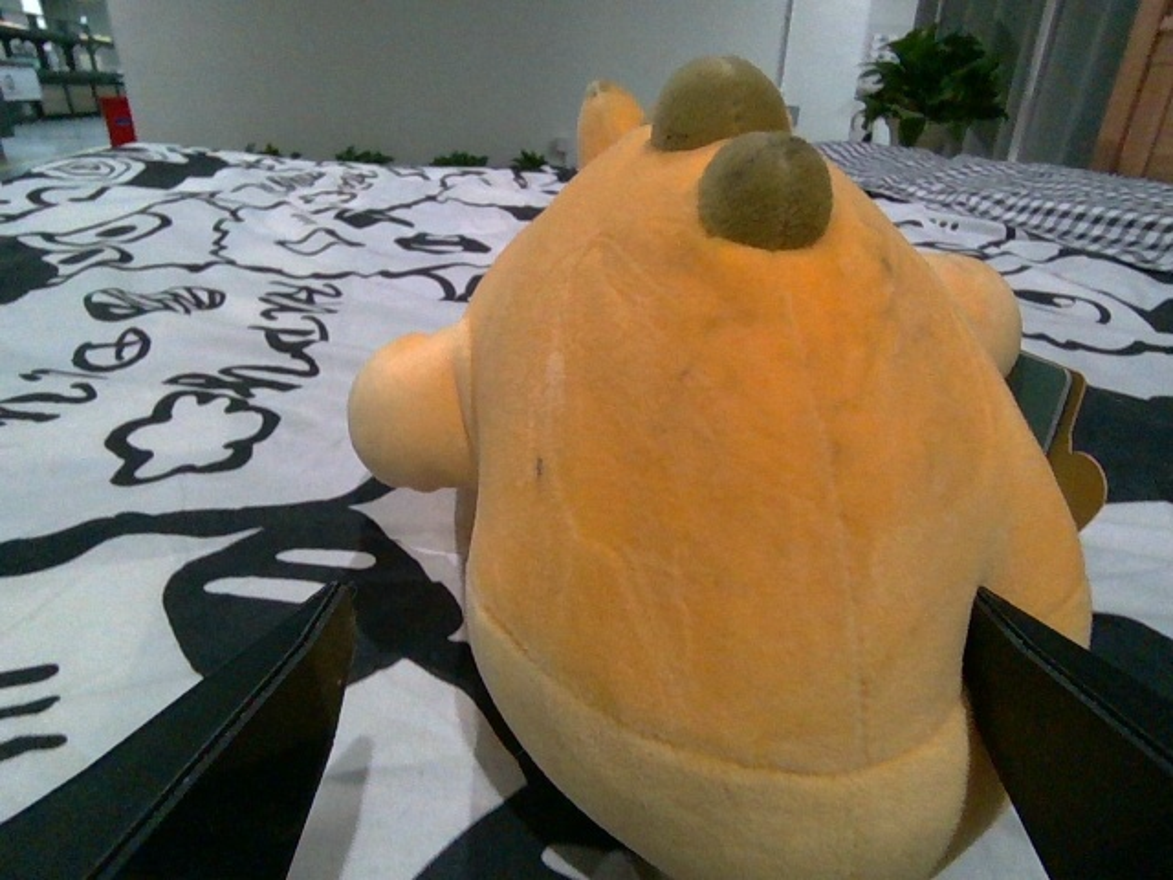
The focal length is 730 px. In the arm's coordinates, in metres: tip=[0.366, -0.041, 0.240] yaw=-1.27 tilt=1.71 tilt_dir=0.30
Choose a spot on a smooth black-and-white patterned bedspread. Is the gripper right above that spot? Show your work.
Smooth black-and-white patterned bedspread: pixel (167, 330)
Going straight down, the gripper lands at: (644, 610)
Gap right in the picture ≈ -0.245 m
Gap up in the picture ≈ 0.317 m
Picture right, in the arm's axes = (cos(yaw), sin(yaw)) = (cos(-1.27), sin(-1.27)) = (0.296, -0.955)
Picture up, in the arm's axes = (-sin(yaw), cos(yaw)) = (0.955, 0.296)
Move = gap right × picture right + gap up × picture up = -0.245 × (0.296, -0.955) + 0.317 × (0.955, 0.296) = (0.230, 0.328) m
New position = tip + move = (0.366, -0.041) + (0.230, 0.328) = (0.596, 0.287) m
Length of the move = √(0.230² + 0.328²) = 0.401 m
Lined up (within 0.02 m)? 0.401 ≥ 0.02, so no
